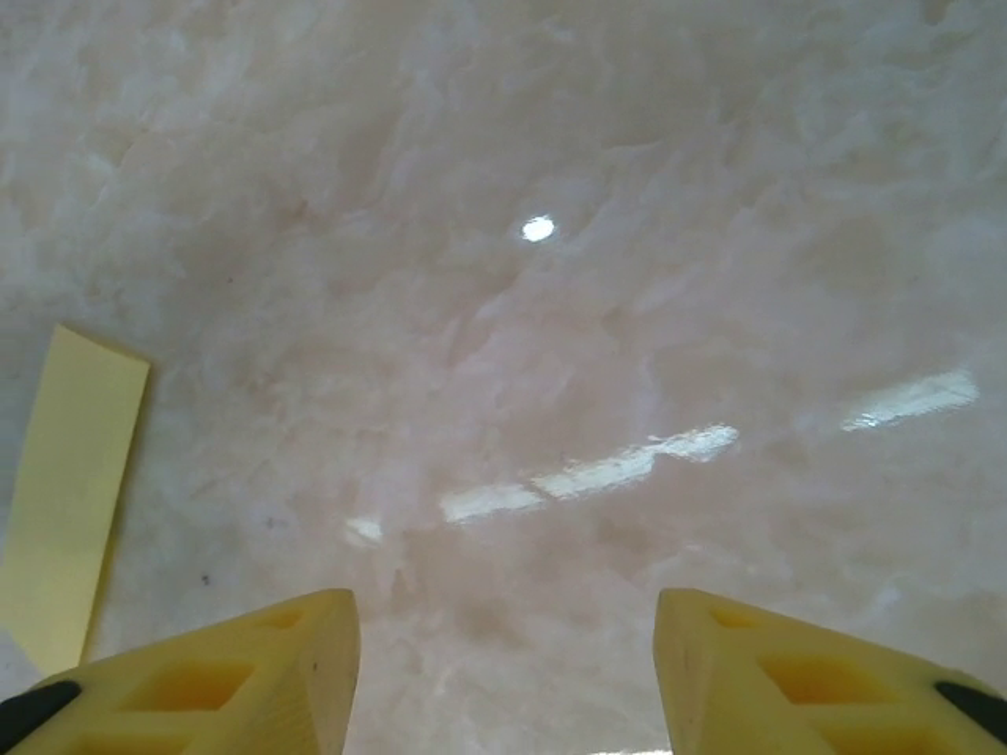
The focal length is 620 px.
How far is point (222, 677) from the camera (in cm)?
7.1
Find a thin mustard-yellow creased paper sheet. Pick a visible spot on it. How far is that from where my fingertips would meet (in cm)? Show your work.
Where the fingertips would meet: at (508, 617), depth ≈ 9.3 cm
Thin mustard-yellow creased paper sheet: at (79, 439), depth ≈ 35.6 cm
Ahead = object depth - fingertip depth = 35.6 - 9.3 = 26.3 cm
Right of the fingertips ≈ -24.8 cm
Down from the fingertips ≈ -0.3 cm
Total distance = √(ahead² + right² + down²) = √(26.3² + (-24.8)² + (-0.3)²) = 36.1 cm
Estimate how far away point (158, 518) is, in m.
0.330
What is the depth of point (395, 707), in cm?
27.1
